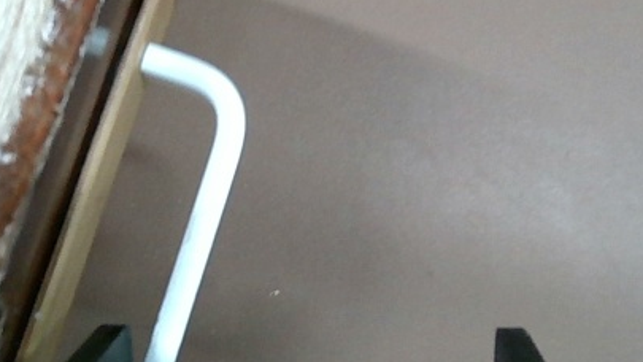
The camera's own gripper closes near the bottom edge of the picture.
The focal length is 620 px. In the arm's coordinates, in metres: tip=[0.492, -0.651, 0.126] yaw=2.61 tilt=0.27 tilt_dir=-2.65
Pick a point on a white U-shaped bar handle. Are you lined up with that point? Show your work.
White U-shaped bar handle: pixel (162, 64)
Spot straight below the gripper: (293, 297)
Offset right in the picture: about -0.038 m
Offset up in the picture: about 0.075 m
Picture right, in the arm's axes = (cos(yaw), sin(yaw)) = (cos(2.61), sin(2.61)) = (-0.862, 0.507)
Picture up, in the arm's axes = (-sin(yaw), cos(yaw)) = (-0.507, -0.862)
Move = offset right * picture right + offset up * picture up = -0.038 * (-0.862, 0.507) + 0.075 * (-0.507, -0.862) = (-0.005, -0.084) m
Goal = tip + move = (0.492, -0.651) + (-0.005, -0.084) = (0.487, -0.735) m
Distance to move = sqrt((-0.005)^2 + (-0.084)^2) = 0.084 m
Lined up (within 0.02 m)? 0.084 >= 0.02, so no
